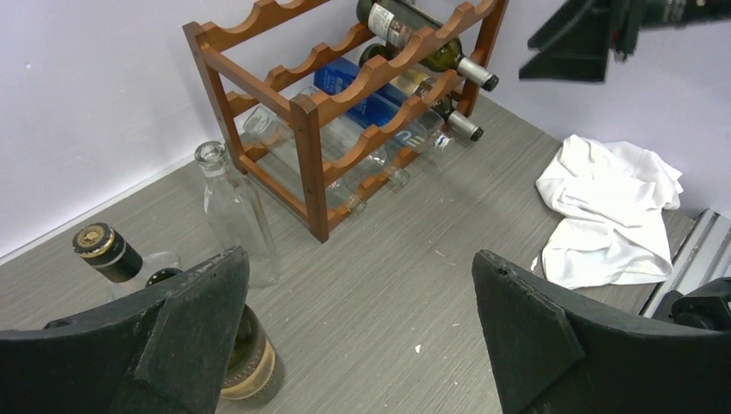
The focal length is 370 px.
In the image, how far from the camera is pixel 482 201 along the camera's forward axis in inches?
25.72

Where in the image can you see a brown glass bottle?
(251, 358)

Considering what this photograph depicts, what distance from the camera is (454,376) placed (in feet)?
1.588

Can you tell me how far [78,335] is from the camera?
6.2 centimetres

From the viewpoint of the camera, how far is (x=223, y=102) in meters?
0.557

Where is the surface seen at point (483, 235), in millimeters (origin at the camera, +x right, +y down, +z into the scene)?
(194, 42, 612)

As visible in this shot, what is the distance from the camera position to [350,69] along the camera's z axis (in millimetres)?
726

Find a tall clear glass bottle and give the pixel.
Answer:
(233, 207)

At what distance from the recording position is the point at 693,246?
60.8cm

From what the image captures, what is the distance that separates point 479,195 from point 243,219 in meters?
0.419

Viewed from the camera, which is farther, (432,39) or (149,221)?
(149,221)

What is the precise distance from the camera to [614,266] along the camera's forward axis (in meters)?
0.569

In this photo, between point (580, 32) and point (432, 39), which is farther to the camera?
point (432, 39)

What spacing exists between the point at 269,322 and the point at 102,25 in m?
0.454

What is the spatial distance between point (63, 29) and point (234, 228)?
0.339m

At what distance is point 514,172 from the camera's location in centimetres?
69.3

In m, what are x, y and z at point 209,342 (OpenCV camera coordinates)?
(-0.047, 0.040, 0.111)

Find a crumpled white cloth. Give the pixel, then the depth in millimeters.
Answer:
[608,207], 621 millimeters

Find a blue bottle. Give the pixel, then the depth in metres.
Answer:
[374,109], 0.681 metres

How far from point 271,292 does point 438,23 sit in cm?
52.1

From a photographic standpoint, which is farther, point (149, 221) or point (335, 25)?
point (335, 25)

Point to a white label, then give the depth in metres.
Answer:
(380, 21), 0.663 metres
